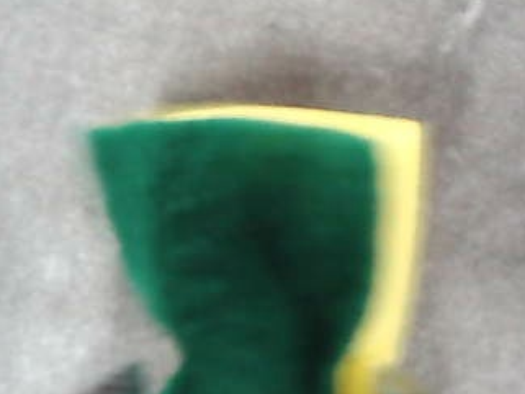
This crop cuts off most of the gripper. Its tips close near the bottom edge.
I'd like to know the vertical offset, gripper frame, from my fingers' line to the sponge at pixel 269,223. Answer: Up: 0.9 inches
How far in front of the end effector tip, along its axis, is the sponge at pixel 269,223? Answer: 0.8 inches
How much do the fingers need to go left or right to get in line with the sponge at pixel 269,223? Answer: Right: 0.1 inches
